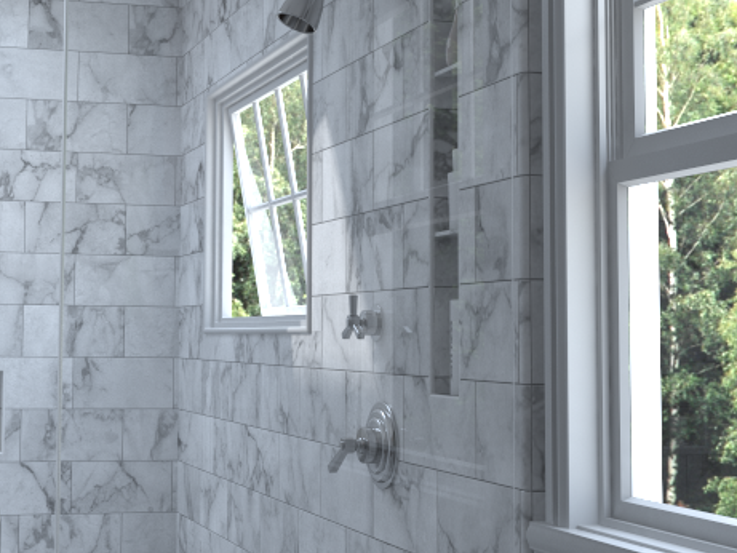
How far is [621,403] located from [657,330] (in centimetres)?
292

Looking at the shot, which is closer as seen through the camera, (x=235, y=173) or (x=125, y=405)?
(x=125, y=405)

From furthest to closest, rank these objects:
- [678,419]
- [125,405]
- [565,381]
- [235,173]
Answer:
[235,173], [678,419], [125,405], [565,381]

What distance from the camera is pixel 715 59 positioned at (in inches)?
554

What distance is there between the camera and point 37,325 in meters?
6.31

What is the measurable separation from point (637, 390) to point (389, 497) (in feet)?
3.16

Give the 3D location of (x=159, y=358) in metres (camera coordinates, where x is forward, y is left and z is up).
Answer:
(6.52, 0.97, -0.38)

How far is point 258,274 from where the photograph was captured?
6578 millimetres

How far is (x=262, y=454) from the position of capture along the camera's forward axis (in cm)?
571

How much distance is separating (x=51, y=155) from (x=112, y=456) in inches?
60.1

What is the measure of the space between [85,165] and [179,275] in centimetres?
71

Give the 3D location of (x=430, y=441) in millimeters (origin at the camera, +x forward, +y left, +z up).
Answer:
(5196, -218, -594)

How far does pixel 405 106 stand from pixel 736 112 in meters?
4.10

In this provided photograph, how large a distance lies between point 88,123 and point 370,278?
1993 mm

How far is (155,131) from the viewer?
23.1 ft

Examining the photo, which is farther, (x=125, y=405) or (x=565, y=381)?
(x=125, y=405)

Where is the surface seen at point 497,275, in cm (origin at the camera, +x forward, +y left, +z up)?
(546, -48, 0)

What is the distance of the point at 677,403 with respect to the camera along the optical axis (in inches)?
528

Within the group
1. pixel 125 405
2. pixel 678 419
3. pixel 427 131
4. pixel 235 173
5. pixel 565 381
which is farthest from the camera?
pixel 235 173

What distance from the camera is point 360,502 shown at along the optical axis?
522 centimetres

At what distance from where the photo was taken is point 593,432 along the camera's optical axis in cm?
215

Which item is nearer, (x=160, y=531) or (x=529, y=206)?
(x=529, y=206)

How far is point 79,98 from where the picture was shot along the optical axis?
6.92 m
